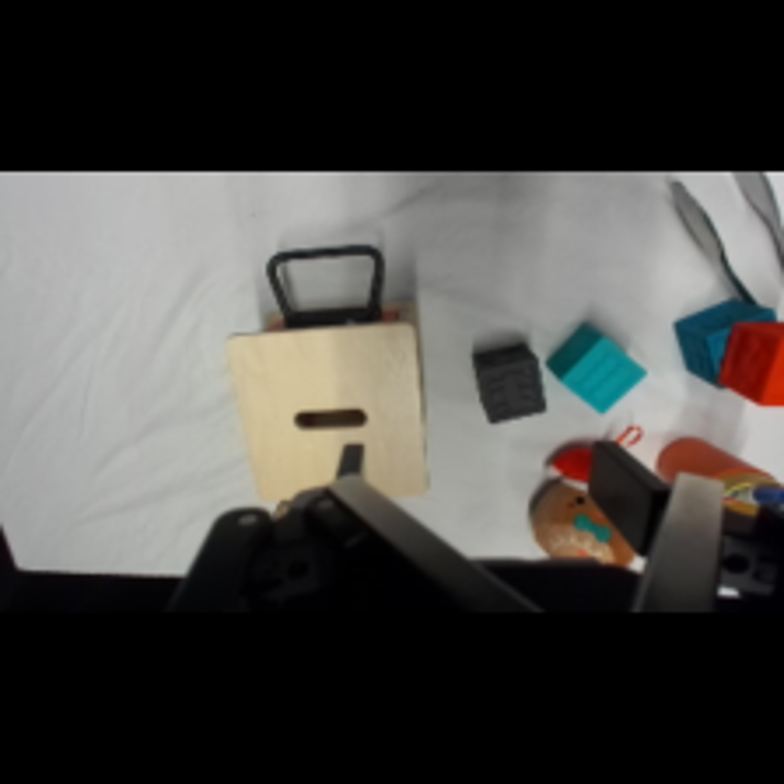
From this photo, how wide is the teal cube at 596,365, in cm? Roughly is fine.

7

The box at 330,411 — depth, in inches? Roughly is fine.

15

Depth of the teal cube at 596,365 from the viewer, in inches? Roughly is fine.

15

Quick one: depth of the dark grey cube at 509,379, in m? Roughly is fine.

0.40

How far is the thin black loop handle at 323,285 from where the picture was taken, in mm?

426

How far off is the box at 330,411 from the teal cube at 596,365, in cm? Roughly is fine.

25

